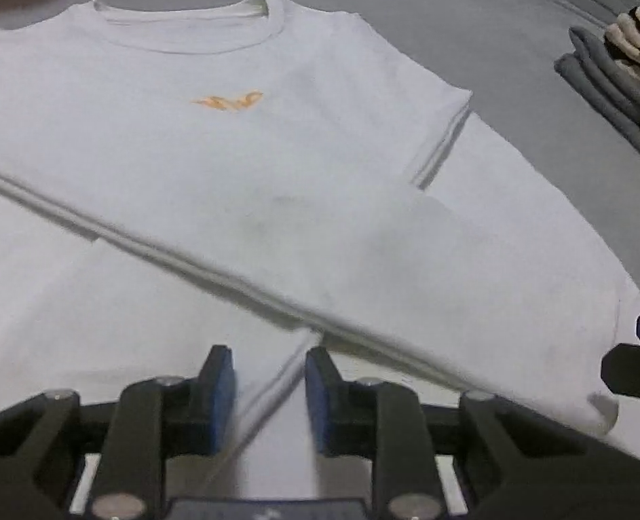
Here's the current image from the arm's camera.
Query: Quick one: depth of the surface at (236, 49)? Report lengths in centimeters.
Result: Estimated at 32.2cm.
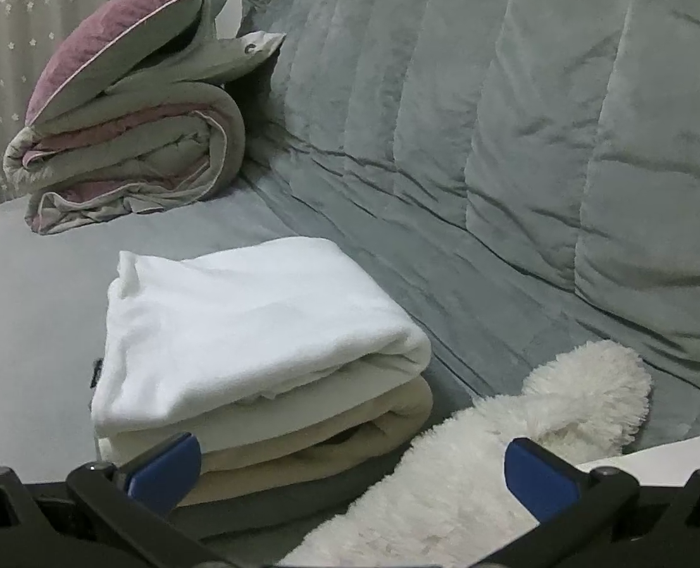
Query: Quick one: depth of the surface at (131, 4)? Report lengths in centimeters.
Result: Estimated at 65.6cm.
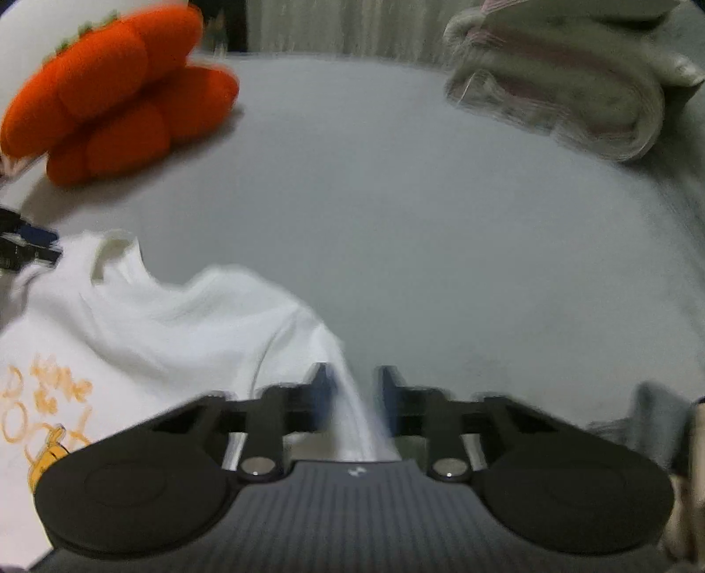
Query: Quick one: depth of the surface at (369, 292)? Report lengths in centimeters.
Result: Estimated at 22.4cm.
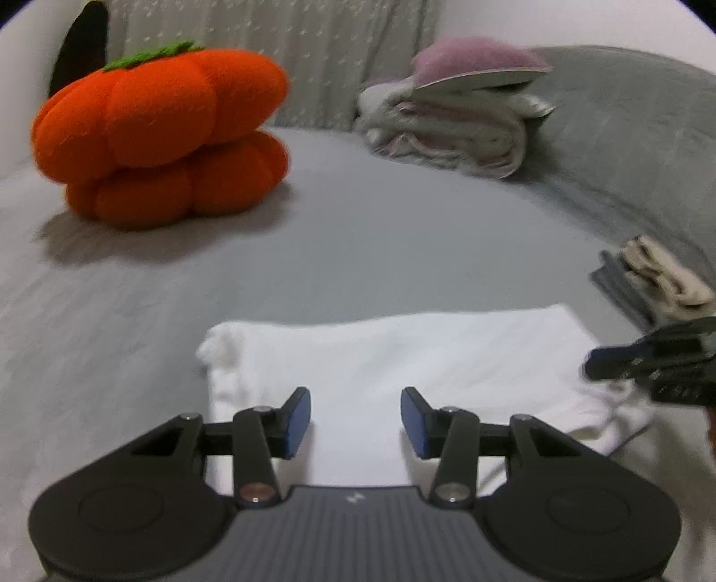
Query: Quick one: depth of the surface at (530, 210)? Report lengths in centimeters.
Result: Estimated at 72.2cm.
